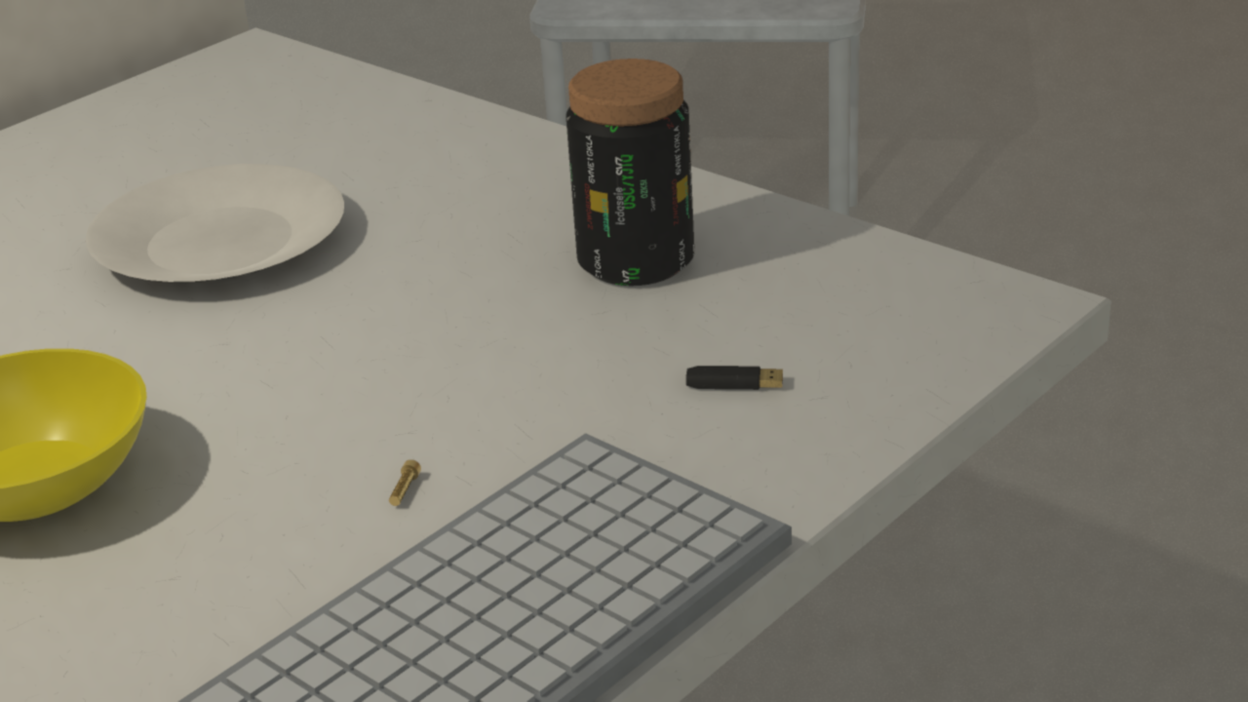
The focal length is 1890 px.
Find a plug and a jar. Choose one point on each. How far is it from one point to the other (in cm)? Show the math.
Plug: at (733, 377), depth: about 99.5 cm
Jar: at (631, 171), depth: about 105.8 cm
Offset across the image: about 12.7 cm
Depth offset = 105.8 - 99.5 = 6.3 cm
Straight-line distance = sqrt(offset across the image^2 + depth offset^2) = sqrt(12.7^2 + 6.3^2) = 14.2 cm
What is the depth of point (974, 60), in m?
3.439
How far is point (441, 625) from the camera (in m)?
0.819
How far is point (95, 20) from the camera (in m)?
1.413
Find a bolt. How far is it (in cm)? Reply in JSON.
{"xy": [405, 481], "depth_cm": 93.2}
